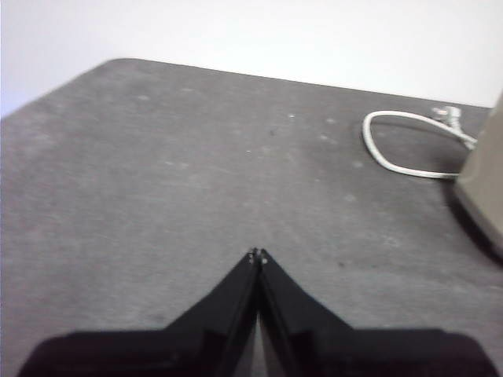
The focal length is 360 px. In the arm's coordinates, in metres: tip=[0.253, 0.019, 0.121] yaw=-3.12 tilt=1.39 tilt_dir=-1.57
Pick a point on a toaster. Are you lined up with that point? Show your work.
Toaster: at (483, 189)
Going straight down, the gripper lands: below the picture
Gap right in the picture ≈ 0.228 m
Gap up in the picture ≈ 0.198 m
Picture right, in the arm's axes = (cos(yaw), sin(yaw)) = (cos(-3.12), sin(-3.12)) = (-1.000, -0.022)
Picture up, in the arm's axes = (-sin(yaw), cos(yaw)) = (0.022, -1.000)
Move = gap right * picture right + gap up * picture up = 0.228 * (-1.000, -0.022) + 0.198 * (0.022, -1.000) = (-0.224, -0.203) m
Target = tip + move = (0.253, 0.019) + (-0.224, -0.203) = (0.029, -0.184) m
Length of the move = sqrt((-0.224)^2 + (-0.203)^2) = 0.302 m
Lined up (within 0.02 m)? 0.302 >= 0.02, so no
